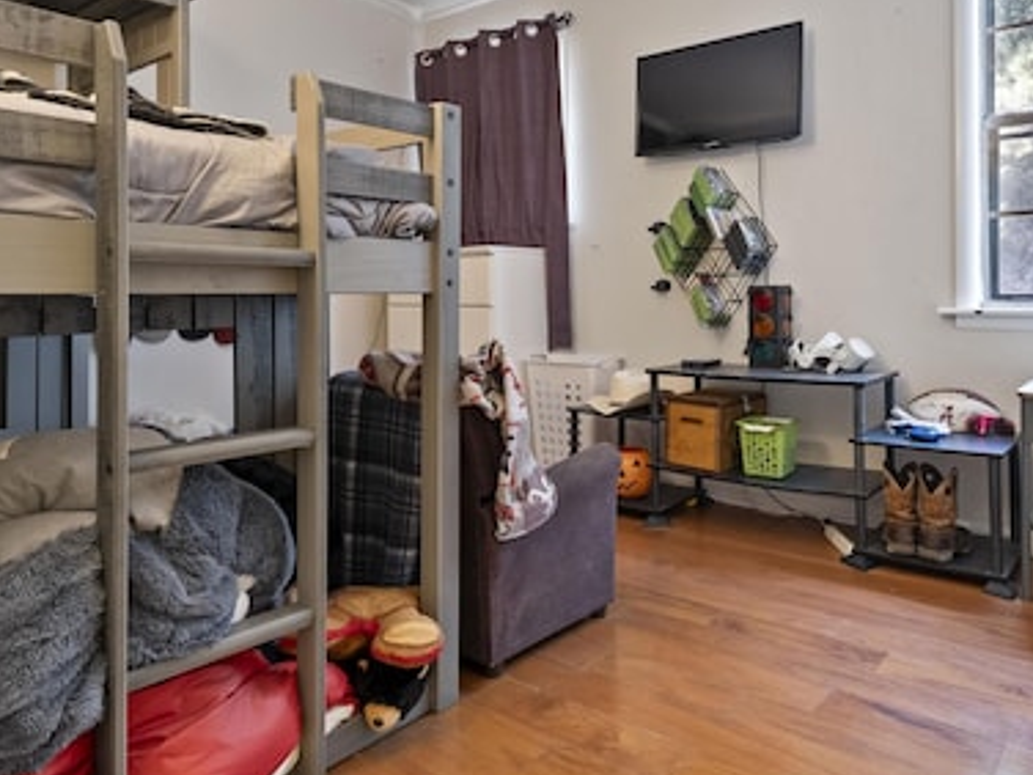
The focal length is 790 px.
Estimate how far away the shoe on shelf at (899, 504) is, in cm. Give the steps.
Endpoints: (902, 465), (901, 555)
Real size ≈ 29.7 cm
Size in pixels = √((902 − 901)² + (555 − 465)²) = 90 px
Depth = focal length × real size / size in pixels = 790 × 29.7 / 90 = 260.7 cm
